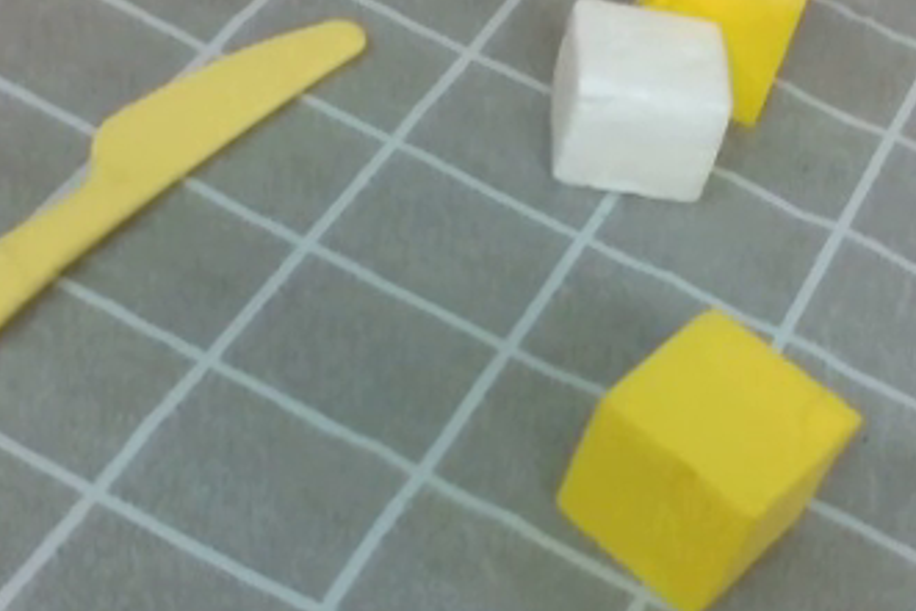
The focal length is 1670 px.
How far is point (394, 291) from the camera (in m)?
0.35
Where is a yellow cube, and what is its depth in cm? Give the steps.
Pixel: (718, 438)
Opposite edges: (614, 558), (784, 361)
Span in pixels = sqrt((784 - 614)**2 + (558 - 361)**2) = 260 px
Physical span ~ 4.8 cm
Distance from the camera = focal length * physical span / span in pixels = 1670 * 4.8 / 260 = 30.8 cm
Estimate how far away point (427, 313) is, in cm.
35.1
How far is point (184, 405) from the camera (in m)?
0.33
